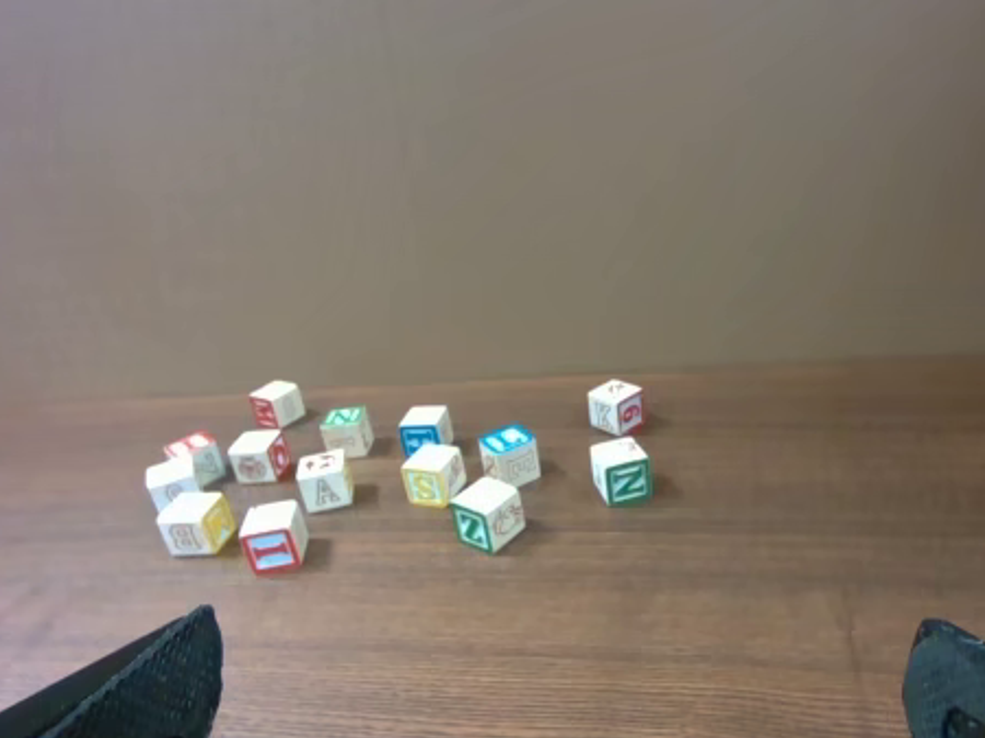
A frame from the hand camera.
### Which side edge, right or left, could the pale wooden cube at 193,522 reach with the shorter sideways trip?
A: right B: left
B

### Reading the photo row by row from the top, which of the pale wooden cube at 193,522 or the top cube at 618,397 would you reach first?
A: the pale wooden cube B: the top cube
B

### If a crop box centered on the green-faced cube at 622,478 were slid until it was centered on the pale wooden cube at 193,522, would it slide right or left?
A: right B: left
B

